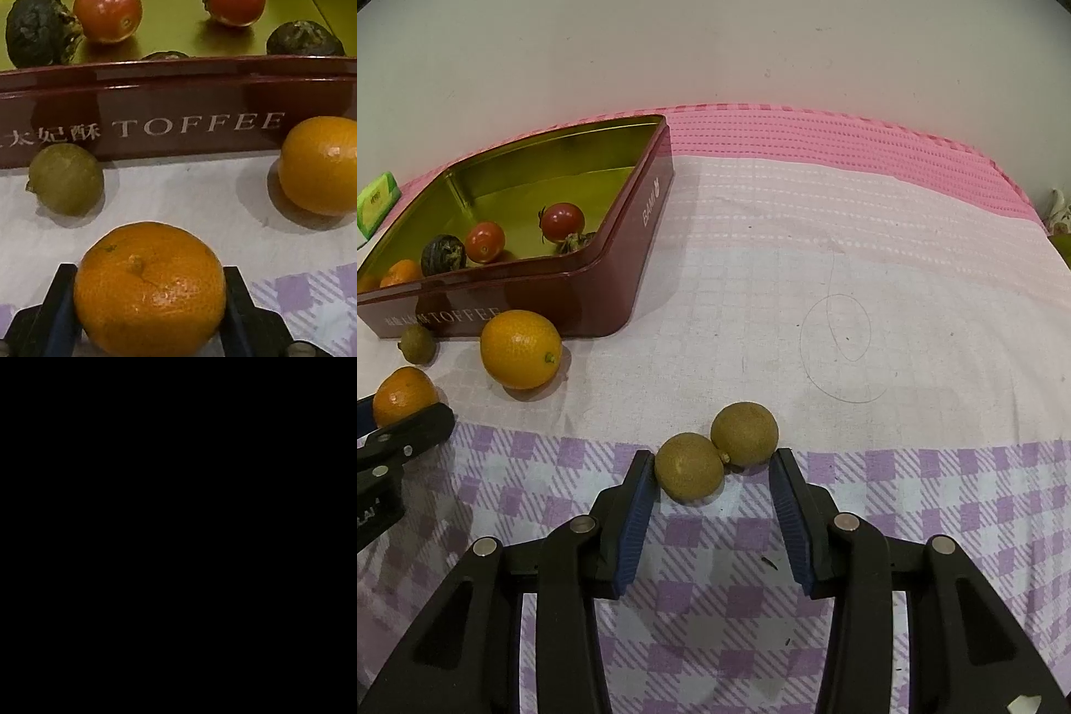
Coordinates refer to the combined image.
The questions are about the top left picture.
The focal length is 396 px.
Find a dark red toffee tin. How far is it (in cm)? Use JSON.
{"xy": [119, 121], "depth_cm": 12.7}
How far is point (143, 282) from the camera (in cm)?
9.3
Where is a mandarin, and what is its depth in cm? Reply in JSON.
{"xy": [150, 292], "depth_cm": 9.2}
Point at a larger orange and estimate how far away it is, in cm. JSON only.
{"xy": [330, 165], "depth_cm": 11.8}
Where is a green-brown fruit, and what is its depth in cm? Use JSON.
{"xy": [67, 181], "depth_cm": 12.2}
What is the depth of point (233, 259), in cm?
13.1
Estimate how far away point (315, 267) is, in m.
0.130
